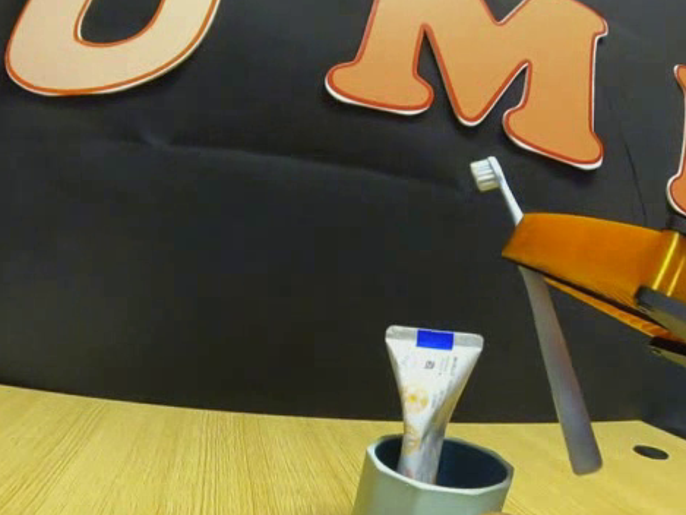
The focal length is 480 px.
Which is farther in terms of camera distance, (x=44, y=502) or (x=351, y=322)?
(x=351, y=322)

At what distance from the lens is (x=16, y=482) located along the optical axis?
0.263 metres

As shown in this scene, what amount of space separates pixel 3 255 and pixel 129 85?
268 millimetres

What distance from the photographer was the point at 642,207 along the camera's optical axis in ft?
1.971

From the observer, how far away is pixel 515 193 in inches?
21.95

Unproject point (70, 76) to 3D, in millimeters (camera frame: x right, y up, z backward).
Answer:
(-306, 259, -447)

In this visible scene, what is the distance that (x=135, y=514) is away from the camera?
264 millimetres

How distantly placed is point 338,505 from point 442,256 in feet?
1.111

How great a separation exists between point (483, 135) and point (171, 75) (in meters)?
0.368

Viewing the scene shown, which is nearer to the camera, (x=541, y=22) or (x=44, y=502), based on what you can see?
(x=44, y=502)

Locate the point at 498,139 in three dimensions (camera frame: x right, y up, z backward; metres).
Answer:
(0.190, 0.172, -0.545)

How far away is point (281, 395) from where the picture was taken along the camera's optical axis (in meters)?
0.531

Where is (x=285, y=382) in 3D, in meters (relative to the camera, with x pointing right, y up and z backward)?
(-0.067, -0.167, -0.530)

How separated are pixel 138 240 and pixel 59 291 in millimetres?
120

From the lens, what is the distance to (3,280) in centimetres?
45.4

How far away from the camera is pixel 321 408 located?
54.2 cm

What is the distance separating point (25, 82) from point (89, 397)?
45.5cm

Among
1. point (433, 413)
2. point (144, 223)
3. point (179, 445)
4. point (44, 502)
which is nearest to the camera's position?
point (433, 413)

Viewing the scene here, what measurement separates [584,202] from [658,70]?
1.117 feet

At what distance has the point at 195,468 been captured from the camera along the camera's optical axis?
36.0 cm

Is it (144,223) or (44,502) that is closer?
(44,502)

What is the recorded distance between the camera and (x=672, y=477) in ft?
1.408

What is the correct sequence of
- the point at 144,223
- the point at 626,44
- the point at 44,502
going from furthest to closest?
1. the point at 626,44
2. the point at 144,223
3. the point at 44,502
